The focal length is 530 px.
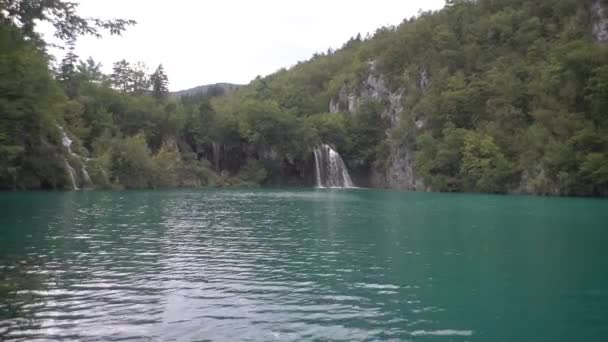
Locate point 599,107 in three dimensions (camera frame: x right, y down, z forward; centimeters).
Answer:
(3014, -648, 5391)

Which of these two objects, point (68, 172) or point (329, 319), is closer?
point (329, 319)

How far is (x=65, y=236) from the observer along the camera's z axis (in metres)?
18.8

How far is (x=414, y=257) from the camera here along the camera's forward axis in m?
16.0

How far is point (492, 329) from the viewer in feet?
29.8

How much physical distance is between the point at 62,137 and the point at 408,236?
41.8m

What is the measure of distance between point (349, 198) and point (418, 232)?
26.0 metres

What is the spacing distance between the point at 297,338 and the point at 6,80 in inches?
854

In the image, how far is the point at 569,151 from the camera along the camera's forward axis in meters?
53.4

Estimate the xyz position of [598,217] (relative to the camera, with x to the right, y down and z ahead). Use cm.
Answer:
(1625, 257, 2917)

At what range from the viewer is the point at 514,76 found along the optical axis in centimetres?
6869

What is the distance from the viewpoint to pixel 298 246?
707 inches

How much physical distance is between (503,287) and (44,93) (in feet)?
115

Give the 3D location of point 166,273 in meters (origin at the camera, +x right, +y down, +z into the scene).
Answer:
(-3.43, 2.56, 13.18)

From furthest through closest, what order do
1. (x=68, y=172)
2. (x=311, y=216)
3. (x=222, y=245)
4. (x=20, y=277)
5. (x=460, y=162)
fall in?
(x=460, y=162) → (x=68, y=172) → (x=311, y=216) → (x=222, y=245) → (x=20, y=277)

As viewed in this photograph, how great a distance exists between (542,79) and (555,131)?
29.7ft

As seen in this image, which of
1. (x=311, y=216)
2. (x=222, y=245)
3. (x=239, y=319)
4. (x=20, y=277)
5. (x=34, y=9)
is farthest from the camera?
(x=311, y=216)

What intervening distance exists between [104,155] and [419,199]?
1298 inches

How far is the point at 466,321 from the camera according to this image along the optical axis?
952cm

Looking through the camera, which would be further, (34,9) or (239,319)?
(34,9)

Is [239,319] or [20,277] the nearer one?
[239,319]

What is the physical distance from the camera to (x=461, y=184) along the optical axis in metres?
68.2

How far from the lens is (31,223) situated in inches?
864
